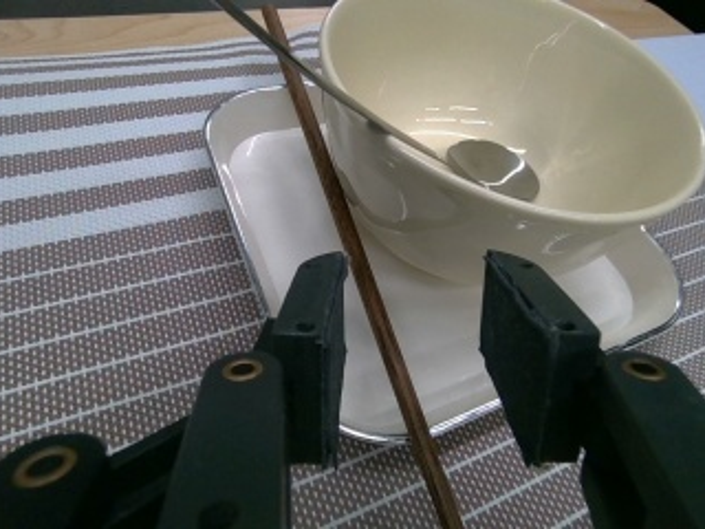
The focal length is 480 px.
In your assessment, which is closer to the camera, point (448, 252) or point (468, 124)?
point (448, 252)

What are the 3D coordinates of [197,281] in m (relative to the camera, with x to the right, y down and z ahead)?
(-0.052, 0.006, 0.162)

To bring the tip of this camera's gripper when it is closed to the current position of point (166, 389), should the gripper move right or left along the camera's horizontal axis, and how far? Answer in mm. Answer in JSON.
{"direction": "left", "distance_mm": 67}

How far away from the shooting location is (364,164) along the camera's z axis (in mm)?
128

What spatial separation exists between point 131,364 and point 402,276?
9.2 cm

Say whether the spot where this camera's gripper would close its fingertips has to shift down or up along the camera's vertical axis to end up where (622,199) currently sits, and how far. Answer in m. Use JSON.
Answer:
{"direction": "up", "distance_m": 0.030}

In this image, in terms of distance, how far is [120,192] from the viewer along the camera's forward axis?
179 mm

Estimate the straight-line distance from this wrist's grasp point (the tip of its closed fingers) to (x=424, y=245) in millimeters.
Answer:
31

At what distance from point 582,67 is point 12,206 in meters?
0.214

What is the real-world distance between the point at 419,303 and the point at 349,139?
6.6 cm

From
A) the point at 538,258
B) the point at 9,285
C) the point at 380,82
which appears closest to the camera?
the point at 538,258

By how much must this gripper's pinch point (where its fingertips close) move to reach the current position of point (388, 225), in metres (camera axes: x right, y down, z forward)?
(-0.002, -0.019, 0.031)

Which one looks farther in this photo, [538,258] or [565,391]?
[538,258]

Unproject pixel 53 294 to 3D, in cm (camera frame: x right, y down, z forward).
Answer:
(-9.4, 0.9, 15.2)

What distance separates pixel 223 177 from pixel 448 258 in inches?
3.44

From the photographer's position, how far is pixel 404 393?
0.125 metres

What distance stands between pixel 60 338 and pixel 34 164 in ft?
0.254

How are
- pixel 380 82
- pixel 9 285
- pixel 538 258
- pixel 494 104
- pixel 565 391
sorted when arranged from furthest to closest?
1. pixel 494 104
2. pixel 380 82
3. pixel 9 285
4. pixel 538 258
5. pixel 565 391

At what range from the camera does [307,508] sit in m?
0.127

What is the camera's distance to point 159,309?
154 mm

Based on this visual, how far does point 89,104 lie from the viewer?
8.03 inches

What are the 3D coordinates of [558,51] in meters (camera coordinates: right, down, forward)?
(0.080, -0.082, 0.181)

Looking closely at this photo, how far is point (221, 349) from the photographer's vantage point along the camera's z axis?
0.149 metres

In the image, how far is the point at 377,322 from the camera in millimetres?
137

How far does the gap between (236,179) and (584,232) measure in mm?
129

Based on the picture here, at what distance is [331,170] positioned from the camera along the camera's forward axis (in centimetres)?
16.9

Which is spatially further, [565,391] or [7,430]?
[7,430]
